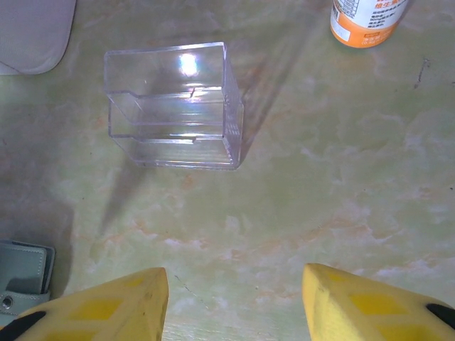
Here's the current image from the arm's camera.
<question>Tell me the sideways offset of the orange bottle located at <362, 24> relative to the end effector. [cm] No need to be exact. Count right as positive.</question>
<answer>10</answer>
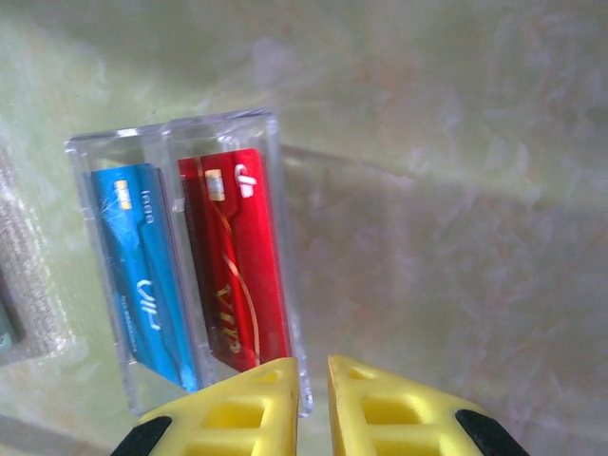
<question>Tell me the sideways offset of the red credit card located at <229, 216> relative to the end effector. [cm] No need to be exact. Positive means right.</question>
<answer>-3</answer>
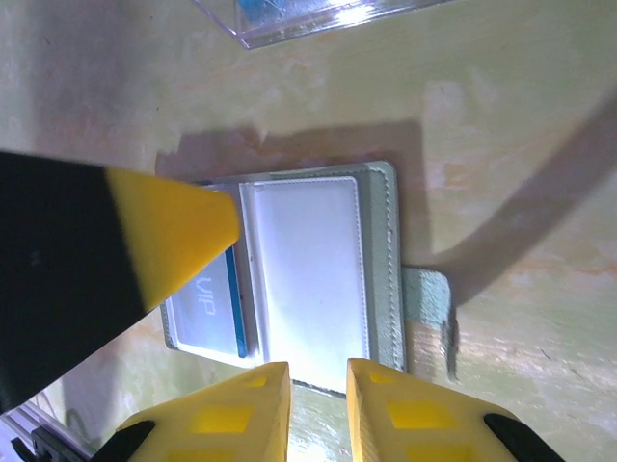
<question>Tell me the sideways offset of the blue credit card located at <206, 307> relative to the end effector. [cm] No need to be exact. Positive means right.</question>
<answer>-6</answer>
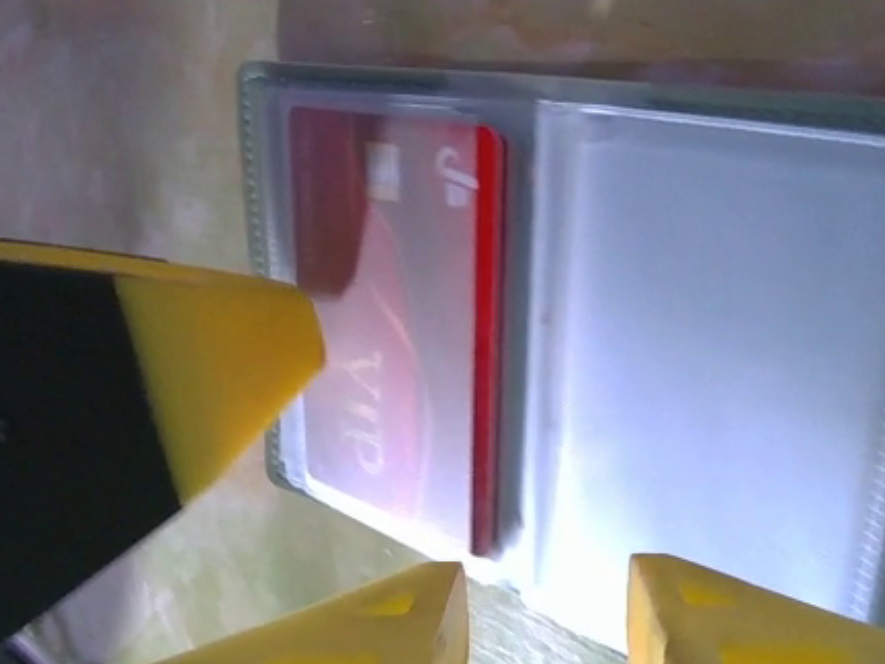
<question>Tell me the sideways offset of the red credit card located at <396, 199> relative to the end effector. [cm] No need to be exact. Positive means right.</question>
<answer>-3</answer>
